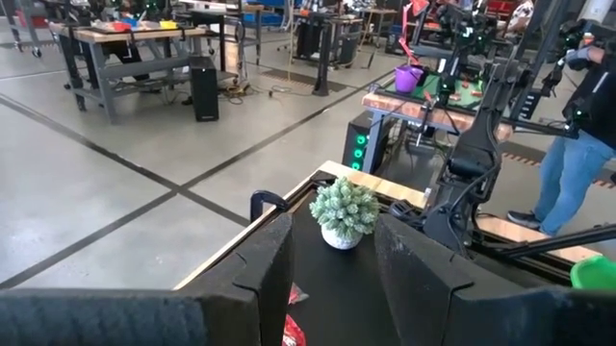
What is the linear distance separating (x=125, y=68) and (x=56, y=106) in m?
1.036

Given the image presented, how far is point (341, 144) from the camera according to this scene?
3.341 metres

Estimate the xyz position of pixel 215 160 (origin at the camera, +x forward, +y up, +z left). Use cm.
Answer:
(279.0, 13.1, 85.0)

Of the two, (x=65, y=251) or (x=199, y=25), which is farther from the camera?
(x=199, y=25)

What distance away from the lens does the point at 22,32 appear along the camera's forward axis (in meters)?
4.828

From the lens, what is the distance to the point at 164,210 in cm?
212.8

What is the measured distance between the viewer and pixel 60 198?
2.119m

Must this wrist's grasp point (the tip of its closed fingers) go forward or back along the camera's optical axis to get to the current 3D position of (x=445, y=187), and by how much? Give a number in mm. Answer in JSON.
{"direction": "forward", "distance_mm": 402}

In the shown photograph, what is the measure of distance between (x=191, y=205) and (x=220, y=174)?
1.545 feet

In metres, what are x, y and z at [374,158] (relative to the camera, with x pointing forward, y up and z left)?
(2.038, 0.114, -0.424)

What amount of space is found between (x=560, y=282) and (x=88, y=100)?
14.474 feet

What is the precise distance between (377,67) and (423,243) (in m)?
6.842

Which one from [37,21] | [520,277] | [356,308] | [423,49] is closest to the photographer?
[356,308]

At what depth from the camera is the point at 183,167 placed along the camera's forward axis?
103.52 inches

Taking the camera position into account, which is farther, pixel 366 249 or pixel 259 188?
pixel 259 188

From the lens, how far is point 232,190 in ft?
7.911

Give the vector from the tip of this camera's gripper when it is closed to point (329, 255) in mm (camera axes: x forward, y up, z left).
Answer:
(570, -155, -33)

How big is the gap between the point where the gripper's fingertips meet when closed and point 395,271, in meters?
0.028

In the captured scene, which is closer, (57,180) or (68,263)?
(68,263)

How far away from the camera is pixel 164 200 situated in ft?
7.262

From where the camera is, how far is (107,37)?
2782mm

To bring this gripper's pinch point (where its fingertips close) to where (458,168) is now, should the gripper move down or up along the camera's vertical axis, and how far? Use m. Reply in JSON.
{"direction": "up", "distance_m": 0.030}

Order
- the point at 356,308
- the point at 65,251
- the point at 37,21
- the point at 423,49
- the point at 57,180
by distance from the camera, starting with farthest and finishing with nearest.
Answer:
the point at 37,21, the point at 423,49, the point at 57,180, the point at 65,251, the point at 356,308

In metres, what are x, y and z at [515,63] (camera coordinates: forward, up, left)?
(0.565, 0.205, -0.376)

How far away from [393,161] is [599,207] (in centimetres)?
172.6

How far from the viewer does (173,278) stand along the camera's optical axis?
1.643 metres

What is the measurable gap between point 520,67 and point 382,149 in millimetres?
1697
